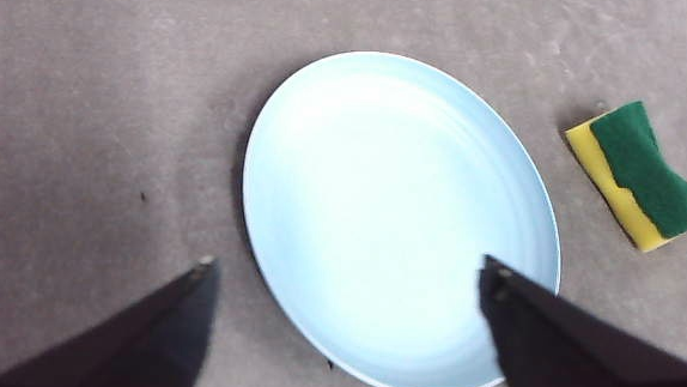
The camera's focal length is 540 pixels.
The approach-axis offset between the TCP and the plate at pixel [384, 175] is 195mm.
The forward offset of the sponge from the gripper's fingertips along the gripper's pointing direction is 240mm.
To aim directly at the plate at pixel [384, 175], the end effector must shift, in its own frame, down.
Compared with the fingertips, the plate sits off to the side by 21mm right.
